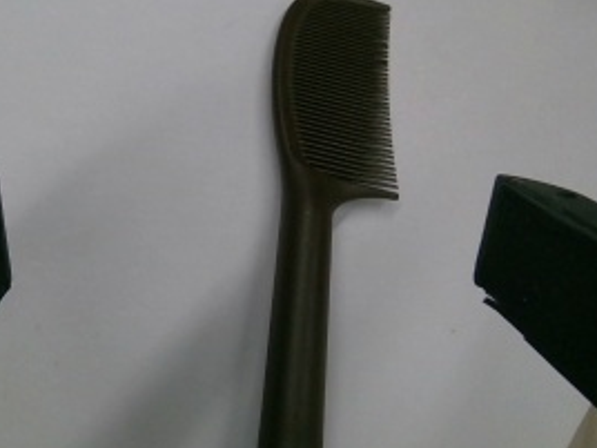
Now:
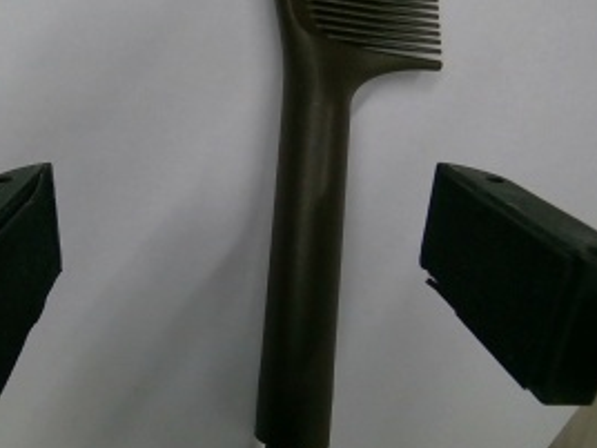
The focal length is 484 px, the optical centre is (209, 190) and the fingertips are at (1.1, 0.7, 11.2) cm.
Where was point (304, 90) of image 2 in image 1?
[297, 202]
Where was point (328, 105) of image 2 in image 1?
[317, 214]
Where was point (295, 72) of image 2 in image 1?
[290, 191]
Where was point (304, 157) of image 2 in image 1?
[297, 252]
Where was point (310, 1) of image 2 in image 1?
[302, 144]
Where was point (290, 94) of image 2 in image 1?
[287, 207]
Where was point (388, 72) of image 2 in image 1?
[360, 198]
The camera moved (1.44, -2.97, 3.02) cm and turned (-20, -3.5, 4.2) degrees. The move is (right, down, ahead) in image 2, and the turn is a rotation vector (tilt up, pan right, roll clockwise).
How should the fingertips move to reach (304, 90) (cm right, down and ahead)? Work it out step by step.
Same point in image 1: (297, 202)
Lens distortion: small
With the camera's turn undone = (297, 202) rotated by (20, 3.5, -4.2) degrees = (328, 18)
Shift in y = 18 − 90 = -72 px
Pixels from centre = 18 − 190 = -172 px
Depth = (focal length × move down − pixels from centre × move ahead) ÷ shift = (484 × (-2.97) − (-172) × 3.02) ÷ (-72) = (-1437.48 − (-519.44)) ÷ (-72) = -918.04 ÷ (-72) = 12.8 cm
Right of the camera = (x − centre x) × depth ÷ focal length = (304 − 209) × 12.8 ÷ 484 = 2.5 cm
Down from the camera = (y − centre y) × depth ÷ focal length = (90 − 190) × 12.8 ÷ 484 = -2.6 cm
From the fingertips = (right, down, depth) − fingertips = (2.5, -2.6, 12.8) − (1.1, 0.7, 11.2) = (1.4, -3.3, 1.6) cm
Would closing now pinch that exact spot? no
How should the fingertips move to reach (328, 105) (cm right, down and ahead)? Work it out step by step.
Same point in image 1: (317, 214)
Lens distortion: small
With the camera's turn undone = (317, 214) rotated by (20, 3.5, -4.2) degrees = (350, 30)
Shift in y = 30 − 105 = -75 px
Pixels from centre = 30 − 190 = -160 px
Depth = (focal length × move down − pixels from centre × move ahead) ÷ shift = (484 × (-2.97) − (-160) × 3.02) ÷ (-75) = (-1437.48 − (-483.2)) ÷ (-75) = -954.28 ÷ (-75) = 12.7 cm
Right of the camera = (x − centre x) × depth ÷ focal length = (328 − 209) × 12.7 ÷ 484 = 3.1 cm
Down from the camera = (y − centre y) × depth ÷ focal length = (105 − 190) × 12.7 ÷ 484 = -2.2 cm
From the fingertips = (right, down, depth) − fingertips = (3.1, -2.2, 12.7) − (1.1, 0.7, 11.2) = (2.0, -2.9, 1.5) cm
Would closing now pinch that exact spot? no
